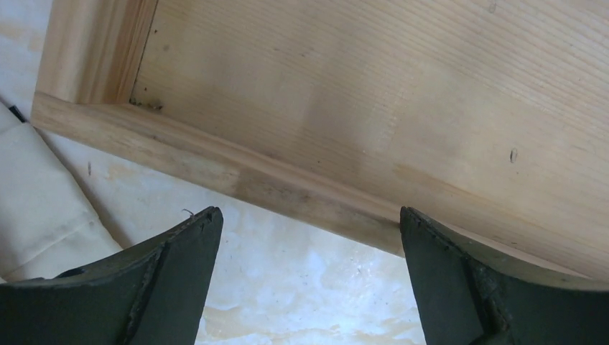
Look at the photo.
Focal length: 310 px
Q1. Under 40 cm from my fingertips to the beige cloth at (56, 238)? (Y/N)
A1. Y

